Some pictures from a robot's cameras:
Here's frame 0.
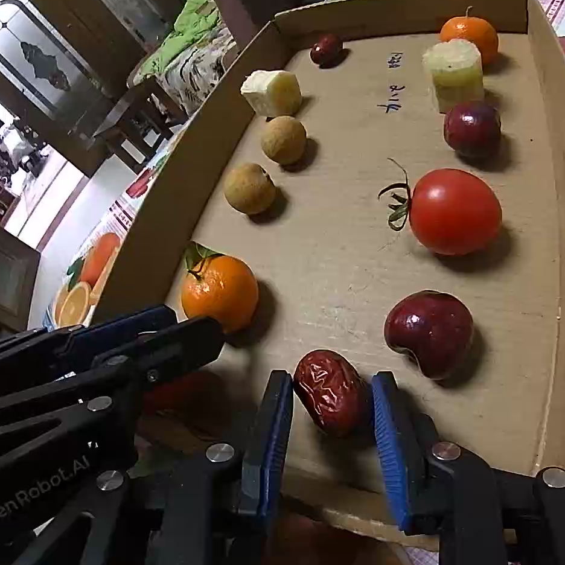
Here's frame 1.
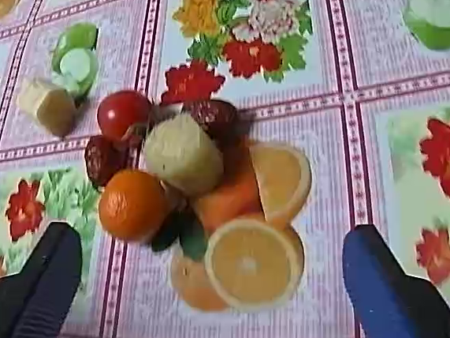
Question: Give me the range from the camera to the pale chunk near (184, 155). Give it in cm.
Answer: about 22.2 cm

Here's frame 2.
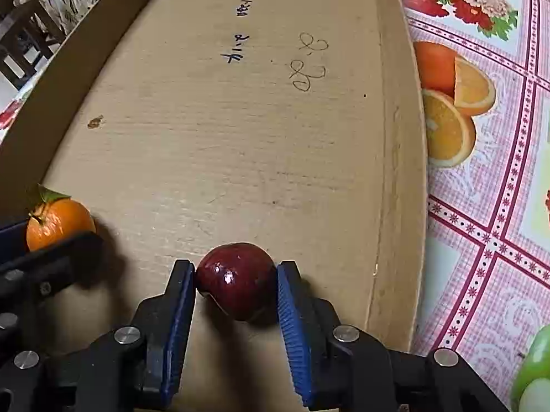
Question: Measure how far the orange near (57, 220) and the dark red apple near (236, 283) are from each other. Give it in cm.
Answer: about 8.3 cm

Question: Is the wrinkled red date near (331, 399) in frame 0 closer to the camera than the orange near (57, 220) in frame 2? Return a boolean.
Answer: true

